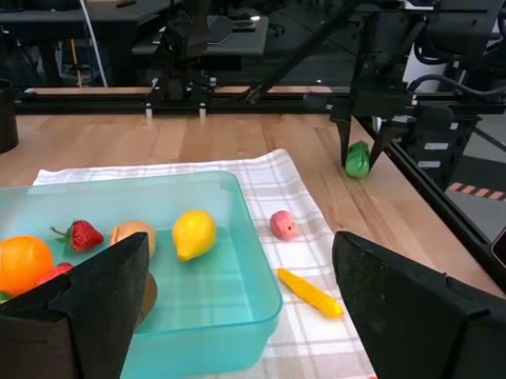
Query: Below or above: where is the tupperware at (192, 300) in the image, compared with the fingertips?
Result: below
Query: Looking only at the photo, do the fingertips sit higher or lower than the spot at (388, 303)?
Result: higher
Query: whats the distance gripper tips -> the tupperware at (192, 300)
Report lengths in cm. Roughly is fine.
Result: 21
